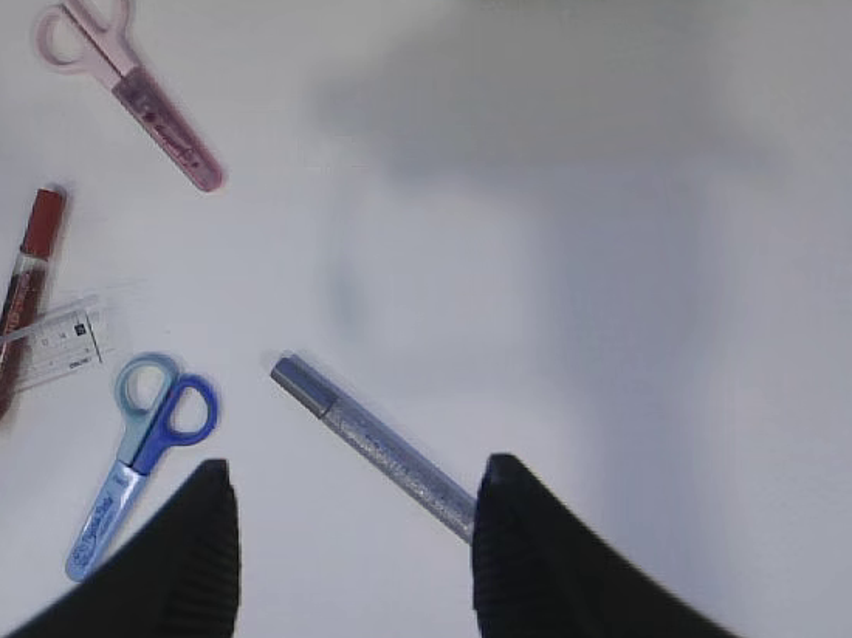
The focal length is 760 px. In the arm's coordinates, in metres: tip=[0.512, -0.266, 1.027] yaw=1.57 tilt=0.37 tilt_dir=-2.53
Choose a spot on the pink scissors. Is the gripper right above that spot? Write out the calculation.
Pink scissors: at (106, 58)
Spot straight below the gripper: (452, 314)
Offset right in the picture ≈ -0.171 m
Offset up in the picture ≈ 0.122 m
Picture right, in the arm's axes = (cos(yaw), sin(yaw)) = (cos(1.57), sin(1.57)) = (0.001, 1.000)
Picture up, in the arm's axes = (-sin(yaw), cos(yaw)) = (-1.000, 0.001)
Move = offset right × picture right + offset up × picture up = -0.171 × (0.001, 1.000) + 0.122 × (-1.000, 0.001) = (-0.122, -0.171) m
New position = tip + move = (0.512, -0.266) + (-0.122, -0.171) = (0.390, -0.437) m
Distance to move = √((-0.122)² + (-0.171)²) = 0.210 m
Lined up (within 0.02 m)? 0.210 ≥ 0.02, so no
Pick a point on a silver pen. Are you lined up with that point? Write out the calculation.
Silver pen: at (384, 449)
Spot straight below the gripper: (452, 314)
Offset right in the picture ≈ -0.029 m
Offset up in the picture ≈ -0.061 m
Picture right, in the arm's axes = (cos(yaw), sin(yaw)) = (cos(1.57), sin(1.57)) = (0.001, 1.000)
Picture up, in the arm's axes = (-sin(yaw), cos(yaw)) = (-1.000, 0.001)
Move = offset right × picture right + offset up × picture up = -0.029 × (0.001, 1.000) + (-0.061) × (-1.000, 0.001) = (0.061, -0.029) m
New position = tip + move = (0.512, -0.266) + (0.061, -0.029) = (0.573, -0.295) m
Distance to move = √(0.061² + (-0.029)²) = 0.068 m
Lined up (within 0.02 m)? 0.068 ≥ 0.02, so no
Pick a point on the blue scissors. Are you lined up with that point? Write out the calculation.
Blue scissors: at (151, 434)
Spot straight below the gripper: (452, 314)
Offset right in the picture ≈ -0.147 m
Offset up in the picture ≈ -0.062 m
Picture right, in the arm's axes = (cos(yaw), sin(yaw)) = (cos(1.57), sin(1.57)) = (0.001, 1.000)
Picture up, in the arm's axes = (-sin(yaw), cos(yaw)) = (-1.000, 0.001)
Move = offset right × picture right + offset up × picture up = -0.147 × (0.001, 1.000) + (-0.062) × (-1.000, 0.001) = (0.062, -0.147) m
New position = tip + move = (0.512, -0.266) + (0.062, -0.147) = (0.574, -0.413) m
Distance to move = √(0.062² + (-0.147)²) = 0.160 m
Lined up (within 0.02 m)? 0.160 ≥ 0.02, so no
